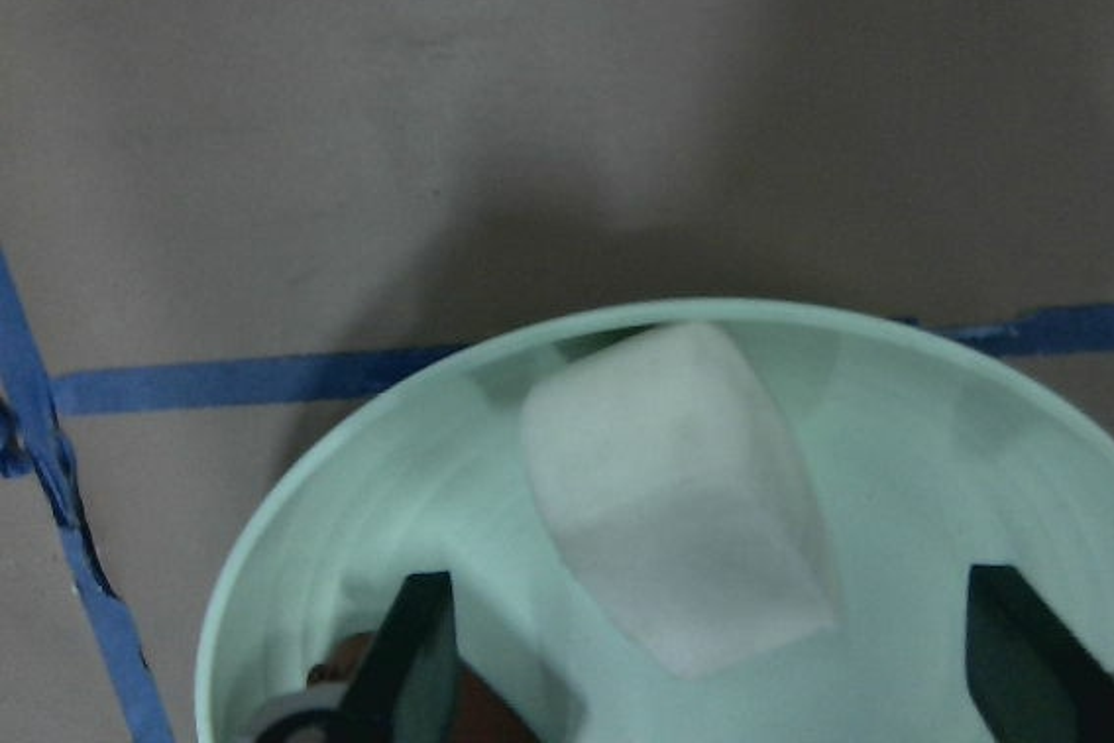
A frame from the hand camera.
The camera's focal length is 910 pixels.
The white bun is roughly 50 mm across.
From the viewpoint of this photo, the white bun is 150 mm away.
